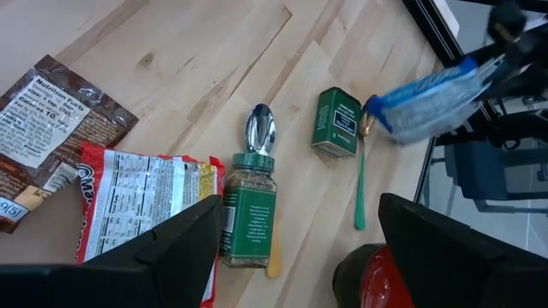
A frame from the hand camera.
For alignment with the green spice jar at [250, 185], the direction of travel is left.
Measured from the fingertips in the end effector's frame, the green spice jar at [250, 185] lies 35 mm left, 60 mm down and 142 mm forward.
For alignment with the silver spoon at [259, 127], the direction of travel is left.
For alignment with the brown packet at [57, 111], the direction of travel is left.
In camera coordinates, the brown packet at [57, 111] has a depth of 209 mm.
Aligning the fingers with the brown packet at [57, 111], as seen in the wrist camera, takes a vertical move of 16 mm up.
